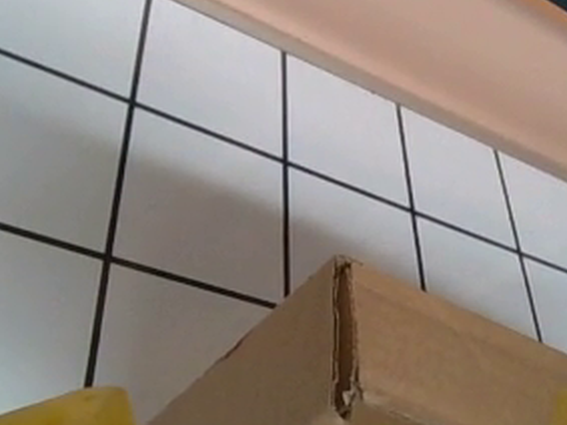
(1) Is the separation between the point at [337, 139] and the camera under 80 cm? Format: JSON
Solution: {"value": true}
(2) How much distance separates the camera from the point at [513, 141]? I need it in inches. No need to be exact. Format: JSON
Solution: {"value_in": 26}
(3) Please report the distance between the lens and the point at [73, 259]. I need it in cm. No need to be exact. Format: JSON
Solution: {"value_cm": 37}
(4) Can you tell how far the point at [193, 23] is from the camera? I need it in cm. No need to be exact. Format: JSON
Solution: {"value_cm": 50}
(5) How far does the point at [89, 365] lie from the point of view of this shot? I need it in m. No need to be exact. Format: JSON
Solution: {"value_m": 0.35}
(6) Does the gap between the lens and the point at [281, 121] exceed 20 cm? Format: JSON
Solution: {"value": true}
